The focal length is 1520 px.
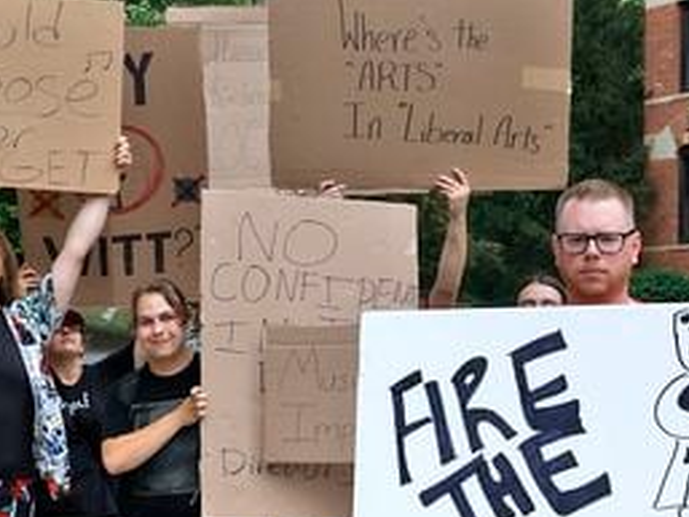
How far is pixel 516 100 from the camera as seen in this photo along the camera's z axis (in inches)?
198

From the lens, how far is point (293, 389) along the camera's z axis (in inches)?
169

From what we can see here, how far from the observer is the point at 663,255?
3617 centimetres

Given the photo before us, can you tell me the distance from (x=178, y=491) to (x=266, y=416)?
0.58 m

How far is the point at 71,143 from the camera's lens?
5033 millimetres

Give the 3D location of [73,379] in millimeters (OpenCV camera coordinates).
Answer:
(-1079, 482, 6029)

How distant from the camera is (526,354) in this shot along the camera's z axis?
347 cm

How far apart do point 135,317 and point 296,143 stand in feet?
2.54

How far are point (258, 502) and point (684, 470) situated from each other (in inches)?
58.3

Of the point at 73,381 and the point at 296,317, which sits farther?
the point at 73,381

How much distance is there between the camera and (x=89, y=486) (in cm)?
605

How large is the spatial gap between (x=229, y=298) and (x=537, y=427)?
129 cm

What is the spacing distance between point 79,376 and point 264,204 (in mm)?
1853

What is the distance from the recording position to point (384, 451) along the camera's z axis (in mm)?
3517

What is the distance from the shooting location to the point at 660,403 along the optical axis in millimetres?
3360

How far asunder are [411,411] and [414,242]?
1214mm

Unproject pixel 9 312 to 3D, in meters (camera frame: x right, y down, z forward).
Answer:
(-1.09, 0.18, 4.93)

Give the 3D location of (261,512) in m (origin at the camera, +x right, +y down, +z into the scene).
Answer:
(-0.24, 0.74, 4.37)

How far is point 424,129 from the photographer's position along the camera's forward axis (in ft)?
16.4
